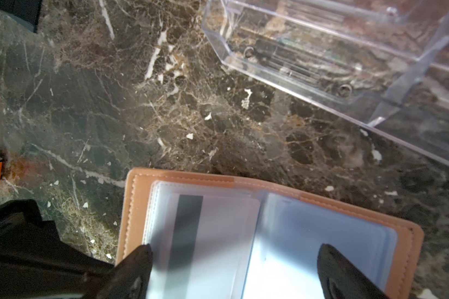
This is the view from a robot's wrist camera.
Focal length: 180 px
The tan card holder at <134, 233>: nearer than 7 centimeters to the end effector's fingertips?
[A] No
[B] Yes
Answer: B
